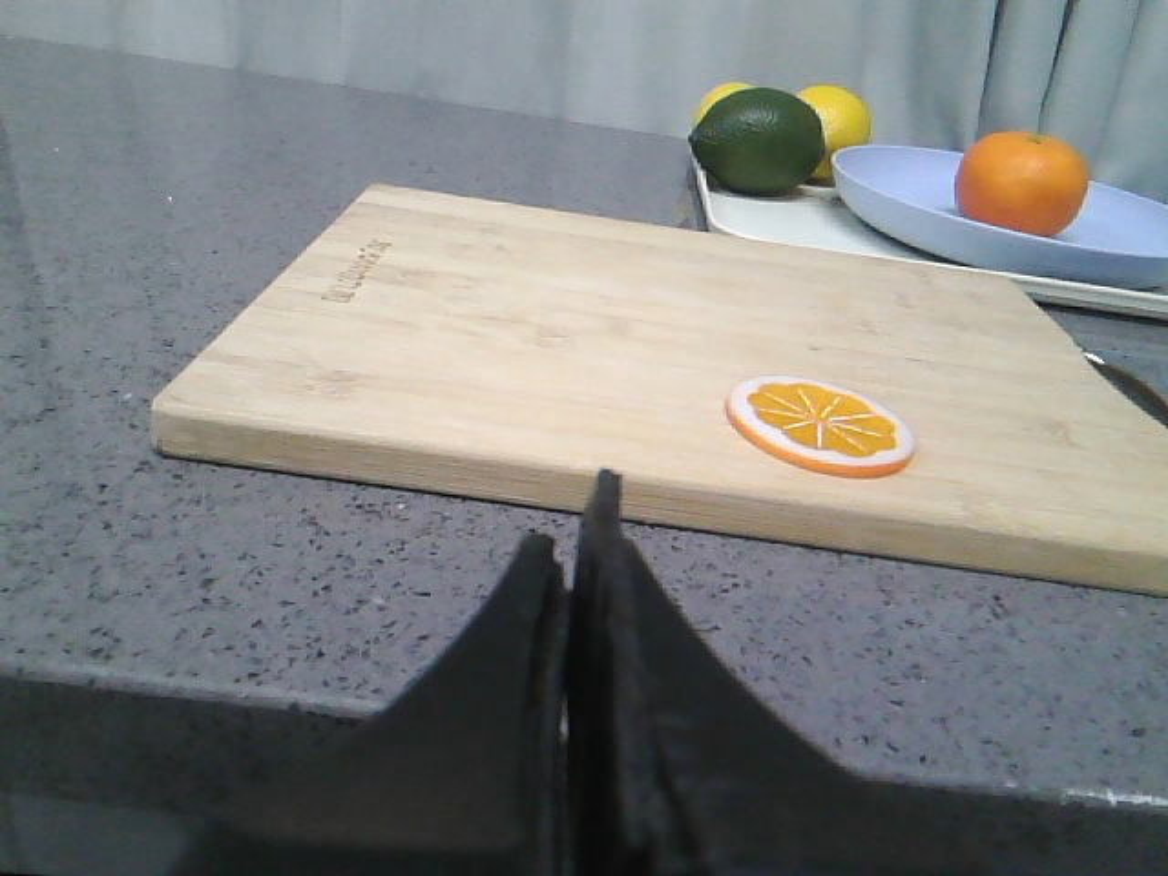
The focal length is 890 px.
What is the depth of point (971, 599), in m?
0.25
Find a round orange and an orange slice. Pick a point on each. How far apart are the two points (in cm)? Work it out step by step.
Round orange: at (1024, 181), depth ≈ 53.5 cm
Orange slice: at (813, 424), depth ≈ 28.1 cm
Offset in the image plane ≈ 23.3 cm
Depth offset = 53.5 − 28.1 = 25.4 cm
Straight-line distance = √(offset in the image plane² + depth offset²) = √(23.3² + 25.4²) = 34.5 cm
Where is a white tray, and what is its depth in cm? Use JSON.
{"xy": [809, 218], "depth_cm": 57.3}
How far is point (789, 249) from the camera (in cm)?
45.7
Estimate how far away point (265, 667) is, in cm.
19.2
